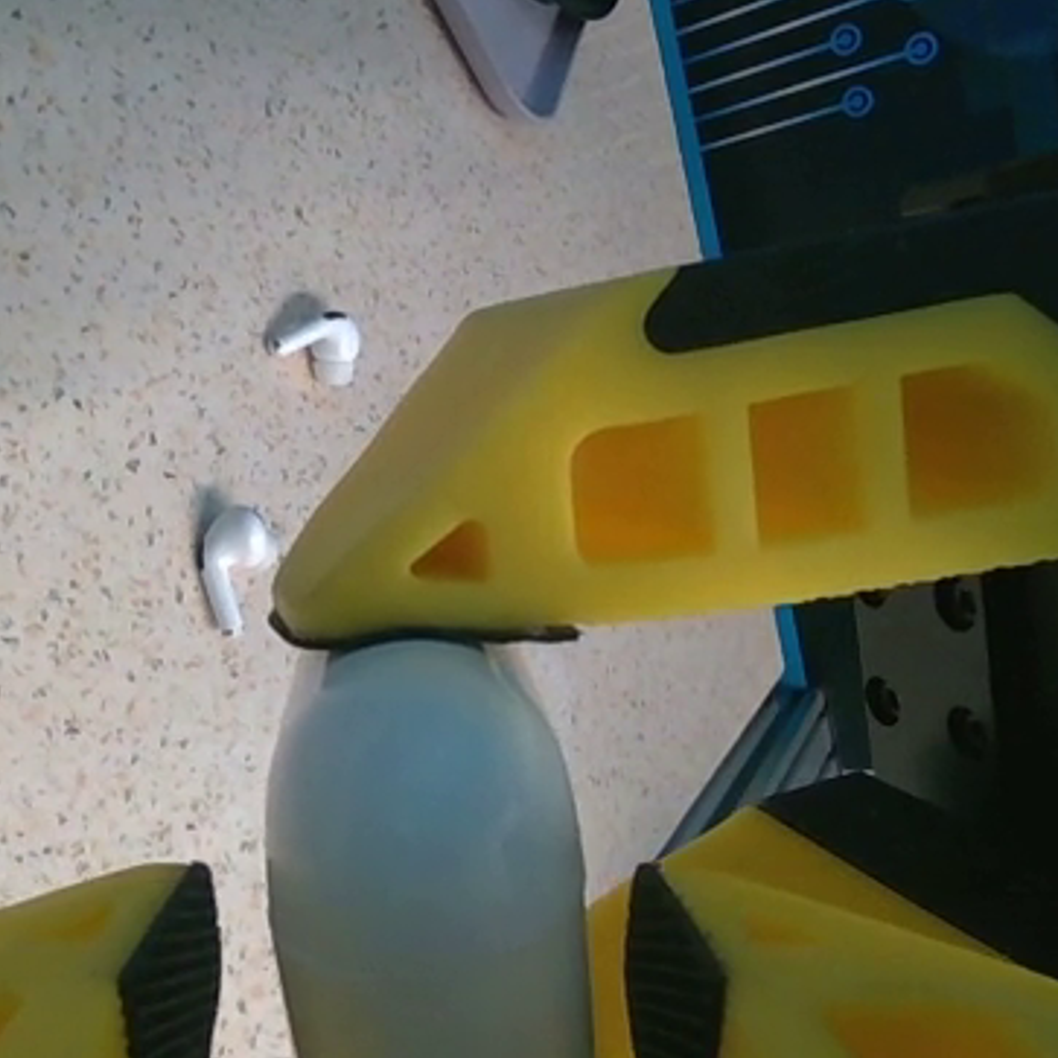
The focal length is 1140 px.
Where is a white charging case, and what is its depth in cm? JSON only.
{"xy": [424, 934], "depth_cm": 7.2}
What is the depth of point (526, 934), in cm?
7.3
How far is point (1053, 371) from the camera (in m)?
0.08
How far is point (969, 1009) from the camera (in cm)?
6.9
